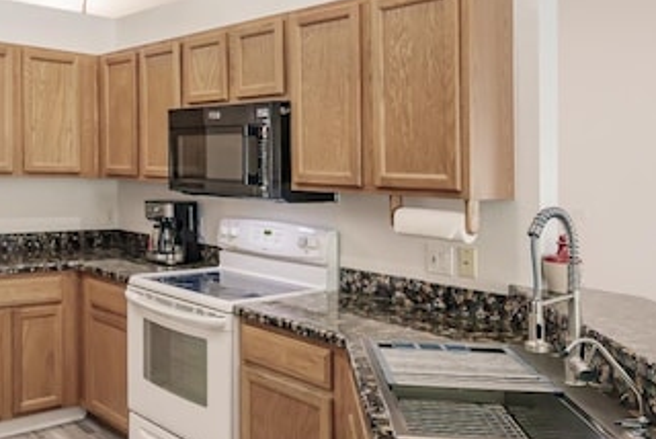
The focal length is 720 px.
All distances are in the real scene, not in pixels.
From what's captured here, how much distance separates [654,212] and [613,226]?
31 centimetres

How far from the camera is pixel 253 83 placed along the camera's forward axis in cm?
336

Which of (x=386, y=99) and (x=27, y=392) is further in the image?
(x=27, y=392)

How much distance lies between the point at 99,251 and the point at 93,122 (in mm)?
843

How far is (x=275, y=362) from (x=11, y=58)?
2640mm

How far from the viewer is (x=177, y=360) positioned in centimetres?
315

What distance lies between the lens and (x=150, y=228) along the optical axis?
462 cm

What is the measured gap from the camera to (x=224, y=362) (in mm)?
2868

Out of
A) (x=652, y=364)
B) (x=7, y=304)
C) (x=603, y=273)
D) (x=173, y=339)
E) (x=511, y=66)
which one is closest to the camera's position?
(x=652, y=364)

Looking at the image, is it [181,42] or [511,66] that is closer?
[511,66]

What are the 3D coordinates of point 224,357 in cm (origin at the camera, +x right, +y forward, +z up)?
(-42, 287, -56)

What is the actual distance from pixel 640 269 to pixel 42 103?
448 cm

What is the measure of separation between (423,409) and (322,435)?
838 mm

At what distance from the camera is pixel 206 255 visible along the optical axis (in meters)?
4.17

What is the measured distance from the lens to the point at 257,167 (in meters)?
3.19

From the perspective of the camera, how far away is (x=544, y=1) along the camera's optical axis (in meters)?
2.64

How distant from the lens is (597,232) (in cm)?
579

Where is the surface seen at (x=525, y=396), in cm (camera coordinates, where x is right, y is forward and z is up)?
(49, 180, -45)

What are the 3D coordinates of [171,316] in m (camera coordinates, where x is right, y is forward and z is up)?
(-0.69, 3.10, -0.43)

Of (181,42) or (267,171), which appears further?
(181,42)

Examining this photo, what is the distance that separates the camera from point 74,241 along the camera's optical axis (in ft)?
15.6

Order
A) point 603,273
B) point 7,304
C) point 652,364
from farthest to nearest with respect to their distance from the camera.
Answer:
point 603,273 → point 7,304 → point 652,364

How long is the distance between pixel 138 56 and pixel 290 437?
99.3 inches
